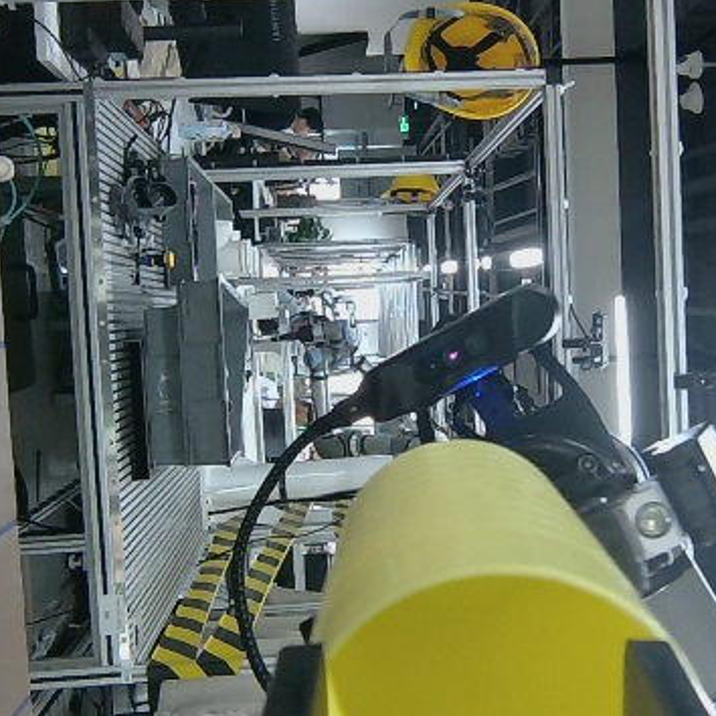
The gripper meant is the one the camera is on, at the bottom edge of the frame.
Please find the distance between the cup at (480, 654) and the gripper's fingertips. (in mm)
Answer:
Around 25 mm
